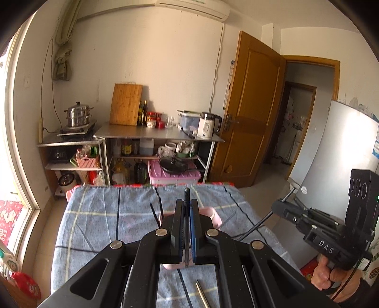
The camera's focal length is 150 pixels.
Measured from the camera, the surface at (119, 115) is 1.34 metres away.
The direct distance between the surface at (223, 178) and the surface at (288, 61) works out to 1.85 metres.
Measured point to point, the surface at (171, 53) and the surface at (251, 137) are 1.34 metres apart.
The depth of the surface at (288, 61) is 1.17 metres.
The camera is separated from the surface at (223, 178) by 1.81 metres.
The Euclidean distance from the surface at (119, 115) to the surface at (227, 168) measures 1.39 metres.
From where the picture was taken, the surface at (275, 192) is about 2.06 metres away.
The surface at (251, 137) lies at roughly 1.62 metres from the camera.
